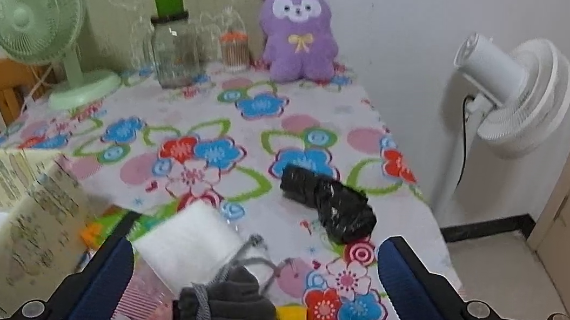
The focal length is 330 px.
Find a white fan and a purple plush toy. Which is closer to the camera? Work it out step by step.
White fan: pixel (520, 104), depth: about 50.8 cm
Purple plush toy: pixel (301, 48), depth: about 57.0 cm
Compare the depths: 50.8 < 57.0
Closer to the camera: white fan
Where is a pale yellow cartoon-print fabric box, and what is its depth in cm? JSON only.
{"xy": [37, 247], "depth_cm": 21.8}
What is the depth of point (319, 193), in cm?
29.9
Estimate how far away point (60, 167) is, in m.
0.261
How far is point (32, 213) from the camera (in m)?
0.218
